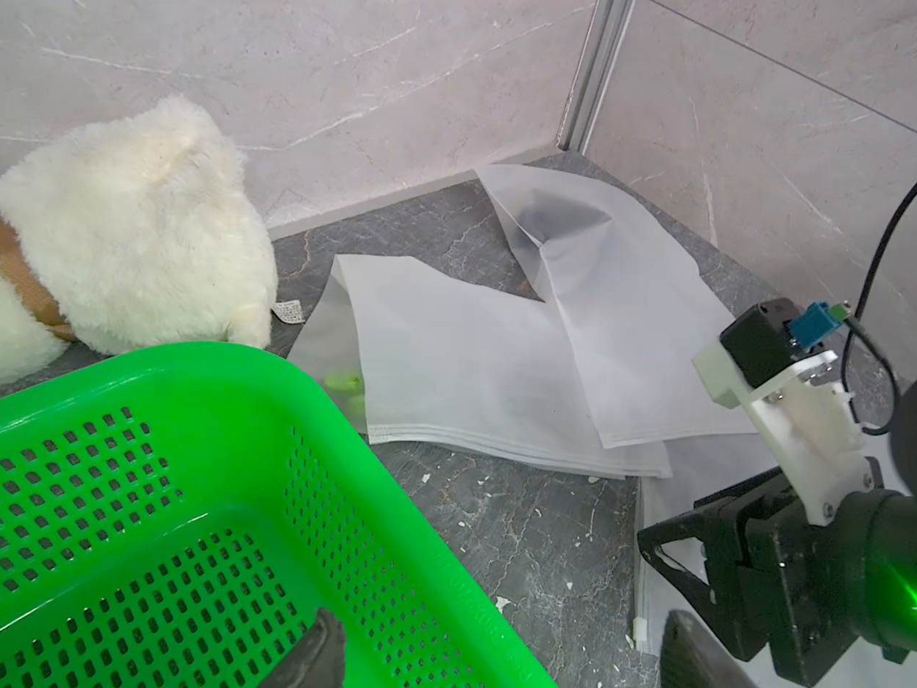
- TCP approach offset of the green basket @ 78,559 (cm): 11.6
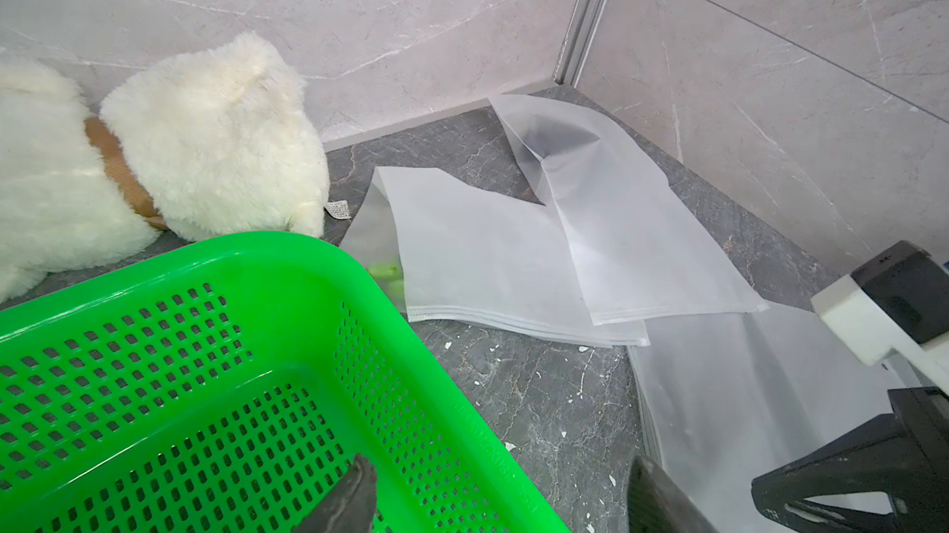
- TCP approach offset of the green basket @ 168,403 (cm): 11.5
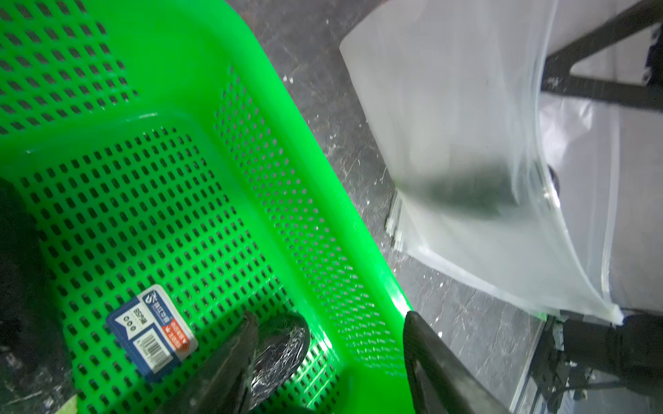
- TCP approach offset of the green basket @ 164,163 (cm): 11.9
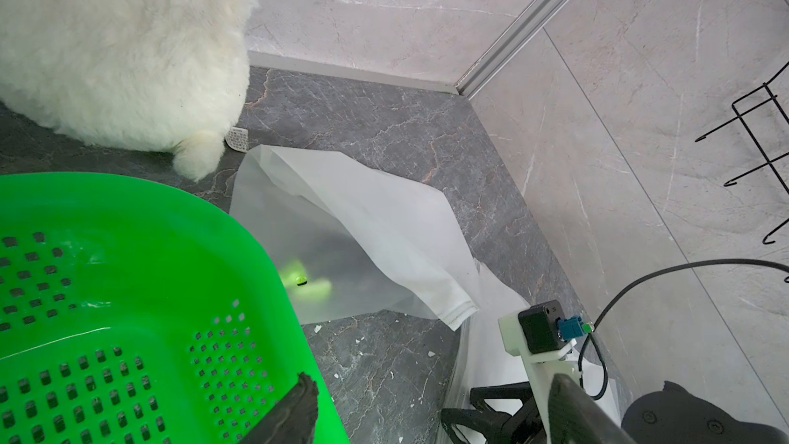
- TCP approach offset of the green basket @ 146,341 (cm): 7.4
